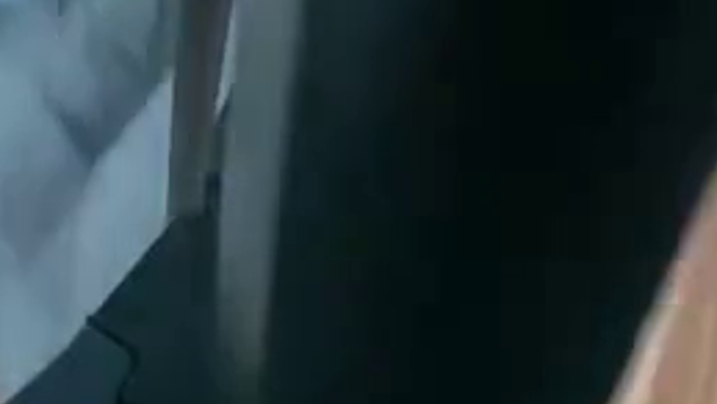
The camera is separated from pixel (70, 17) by 17.1 inches.
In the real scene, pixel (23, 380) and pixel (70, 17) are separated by 7.3 inches, point to point.
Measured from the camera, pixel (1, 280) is 17.4 inches away.
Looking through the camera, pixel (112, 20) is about 17.3 inches away.
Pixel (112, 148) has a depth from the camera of 17.0 inches.
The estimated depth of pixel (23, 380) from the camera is 17.2 inches.
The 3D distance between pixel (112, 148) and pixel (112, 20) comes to 2.6 inches.
